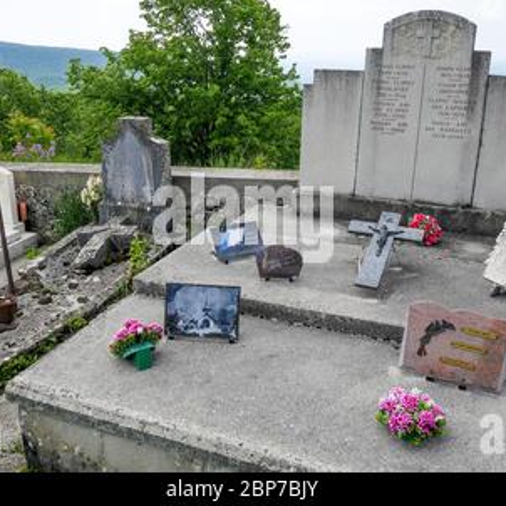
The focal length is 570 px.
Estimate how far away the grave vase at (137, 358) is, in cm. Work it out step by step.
Endpoints: (122, 356), (155, 356)
Real span ≈ 25.4 cm
Span in pixels = 155 − 122 = 33 px
Depth = focal length × real span / span in pixels = 570 × 25.4 / 33 = 438.7 cm
